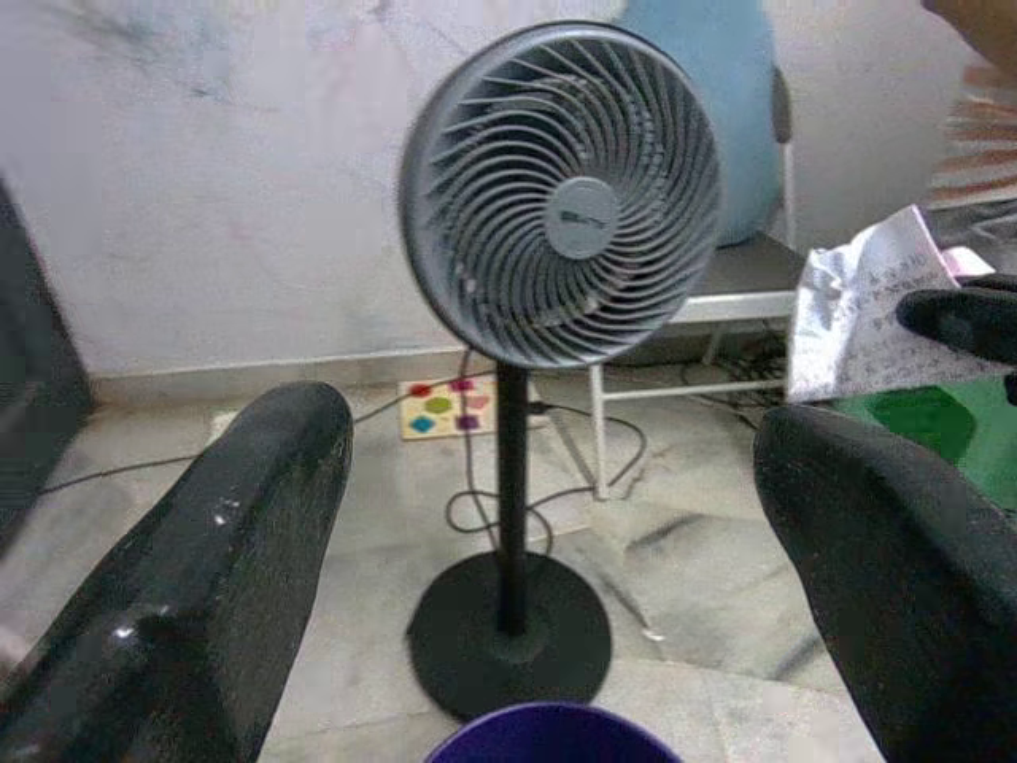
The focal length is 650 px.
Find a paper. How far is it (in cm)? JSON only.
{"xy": [852, 348], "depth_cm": 31.4}
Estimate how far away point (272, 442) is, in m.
0.075
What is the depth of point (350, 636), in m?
0.933
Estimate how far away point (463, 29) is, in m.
1.110
